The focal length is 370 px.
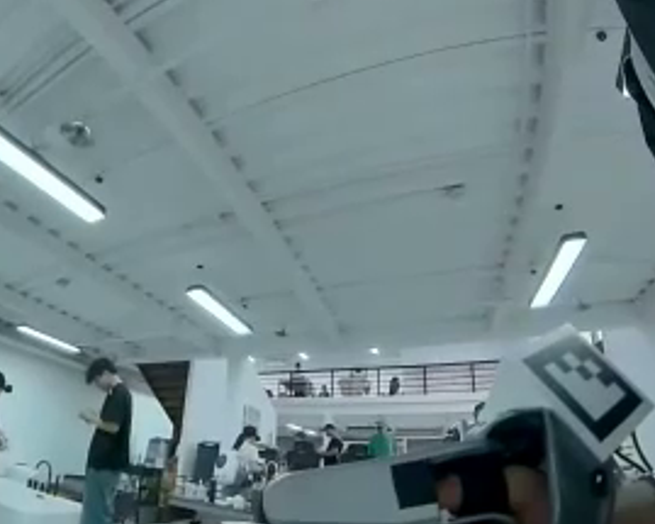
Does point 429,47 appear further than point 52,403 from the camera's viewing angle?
No

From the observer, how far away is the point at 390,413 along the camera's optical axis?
490.1 cm

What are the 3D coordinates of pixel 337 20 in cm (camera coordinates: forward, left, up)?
(170.8, -11.0, 113.9)

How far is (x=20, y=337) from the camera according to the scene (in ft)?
13.20

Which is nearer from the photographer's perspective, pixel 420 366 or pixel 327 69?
pixel 327 69

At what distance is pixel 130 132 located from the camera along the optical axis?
81.59 inches

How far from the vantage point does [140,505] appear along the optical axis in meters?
3.79

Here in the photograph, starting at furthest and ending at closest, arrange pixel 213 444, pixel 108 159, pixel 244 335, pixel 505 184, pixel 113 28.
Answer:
1. pixel 244 335
2. pixel 213 444
3. pixel 505 184
4. pixel 108 159
5. pixel 113 28

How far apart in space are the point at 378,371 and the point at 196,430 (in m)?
2.63

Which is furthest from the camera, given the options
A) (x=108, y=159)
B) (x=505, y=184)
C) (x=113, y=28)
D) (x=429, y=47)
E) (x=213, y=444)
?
(x=213, y=444)

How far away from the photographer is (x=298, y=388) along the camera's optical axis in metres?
4.84

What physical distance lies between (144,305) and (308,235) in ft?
7.55

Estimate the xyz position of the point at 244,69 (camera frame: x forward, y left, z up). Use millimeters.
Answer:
(1870, 374, 1027)

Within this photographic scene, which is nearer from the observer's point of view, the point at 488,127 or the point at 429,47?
the point at 429,47

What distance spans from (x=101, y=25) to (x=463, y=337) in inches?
188.83

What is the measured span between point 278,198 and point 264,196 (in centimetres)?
11.3

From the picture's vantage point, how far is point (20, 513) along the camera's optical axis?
4.430 ft

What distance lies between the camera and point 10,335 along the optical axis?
387.4 centimetres

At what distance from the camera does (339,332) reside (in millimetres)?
4829

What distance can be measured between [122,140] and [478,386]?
5217 mm

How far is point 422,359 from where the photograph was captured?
16.921 ft

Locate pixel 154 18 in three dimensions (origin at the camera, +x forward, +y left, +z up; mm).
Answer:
(1521, 714, 1211)

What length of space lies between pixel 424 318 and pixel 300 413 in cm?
203.2
